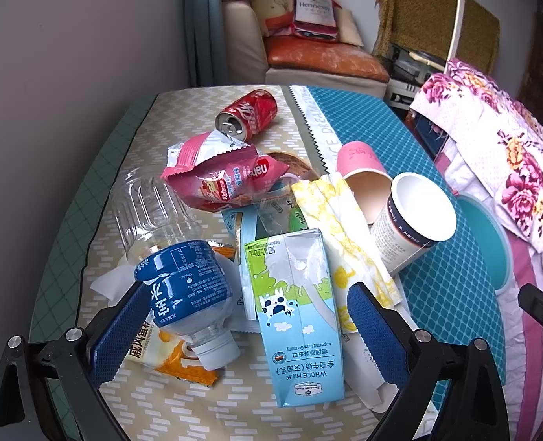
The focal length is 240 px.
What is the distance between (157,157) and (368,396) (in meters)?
0.40

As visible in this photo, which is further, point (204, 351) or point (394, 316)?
point (204, 351)

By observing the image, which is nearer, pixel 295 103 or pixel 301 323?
pixel 301 323

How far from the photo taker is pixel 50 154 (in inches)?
9.75

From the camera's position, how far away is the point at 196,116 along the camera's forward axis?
15.80 inches

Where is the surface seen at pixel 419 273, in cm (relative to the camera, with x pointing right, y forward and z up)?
(17.2, 23.6, -6.1)

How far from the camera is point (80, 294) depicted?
190mm

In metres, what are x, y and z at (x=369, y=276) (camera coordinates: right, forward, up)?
(0.073, 0.166, -0.041)

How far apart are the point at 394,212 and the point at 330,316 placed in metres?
0.08

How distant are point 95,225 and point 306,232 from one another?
0.27 m

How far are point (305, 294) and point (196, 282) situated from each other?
0.07m

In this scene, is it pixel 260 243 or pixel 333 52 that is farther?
pixel 333 52

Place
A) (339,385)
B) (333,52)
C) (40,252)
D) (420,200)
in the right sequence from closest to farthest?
(339,385)
(420,200)
(40,252)
(333,52)

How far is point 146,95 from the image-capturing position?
572 millimetres

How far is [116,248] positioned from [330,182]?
234 millimetres

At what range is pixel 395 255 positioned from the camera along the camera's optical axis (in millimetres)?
161

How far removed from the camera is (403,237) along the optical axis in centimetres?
14.5

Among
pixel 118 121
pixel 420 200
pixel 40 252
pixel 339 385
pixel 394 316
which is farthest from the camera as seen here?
pixel 118 121

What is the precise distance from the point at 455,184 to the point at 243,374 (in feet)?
2.37

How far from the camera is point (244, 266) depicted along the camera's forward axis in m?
0.18

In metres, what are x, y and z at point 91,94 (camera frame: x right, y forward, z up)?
(-0.346, 0.329, 0.252)

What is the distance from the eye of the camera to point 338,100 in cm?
47.2

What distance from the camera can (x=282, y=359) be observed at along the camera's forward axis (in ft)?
0.46
